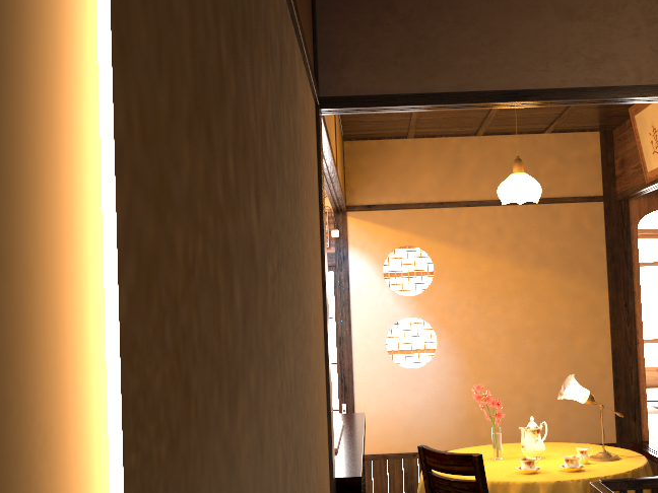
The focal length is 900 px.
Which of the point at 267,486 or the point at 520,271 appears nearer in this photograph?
the point at 267,486

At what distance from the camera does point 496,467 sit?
201 inches

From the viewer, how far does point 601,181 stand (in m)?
7.39

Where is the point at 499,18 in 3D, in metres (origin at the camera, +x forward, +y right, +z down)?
(3.59, 0.68, -0.91)

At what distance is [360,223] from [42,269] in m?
6.78

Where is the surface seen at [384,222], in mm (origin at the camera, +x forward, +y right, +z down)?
(7448, 461, -197)

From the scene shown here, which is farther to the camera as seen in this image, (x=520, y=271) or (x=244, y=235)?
(x=520, y=271)

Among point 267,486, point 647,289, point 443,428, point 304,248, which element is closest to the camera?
point 267,486

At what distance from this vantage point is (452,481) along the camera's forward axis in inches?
164

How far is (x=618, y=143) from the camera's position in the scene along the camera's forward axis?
725 centimetres

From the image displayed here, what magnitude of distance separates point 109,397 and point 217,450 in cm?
271

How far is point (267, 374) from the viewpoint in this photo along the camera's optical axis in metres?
1.56

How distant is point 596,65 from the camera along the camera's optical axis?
356 cm

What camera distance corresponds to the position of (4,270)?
0.62m

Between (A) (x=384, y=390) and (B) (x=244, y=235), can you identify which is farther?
(A) (x=384, y=390)

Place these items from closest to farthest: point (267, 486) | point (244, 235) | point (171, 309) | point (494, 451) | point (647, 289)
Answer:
point (171, 309)
point (244, 235)
point (267, 486)
point (494, 451)
point (647, 289)

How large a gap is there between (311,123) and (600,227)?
478cm

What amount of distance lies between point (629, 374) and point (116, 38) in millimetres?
7182

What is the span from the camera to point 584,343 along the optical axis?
24.0 feet

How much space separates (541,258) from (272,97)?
19.1ft

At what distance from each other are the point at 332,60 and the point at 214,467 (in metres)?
2.78

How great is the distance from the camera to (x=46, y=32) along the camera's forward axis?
0.73 metres

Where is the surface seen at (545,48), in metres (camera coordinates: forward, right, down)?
(3.57, 0.87, -0.80)
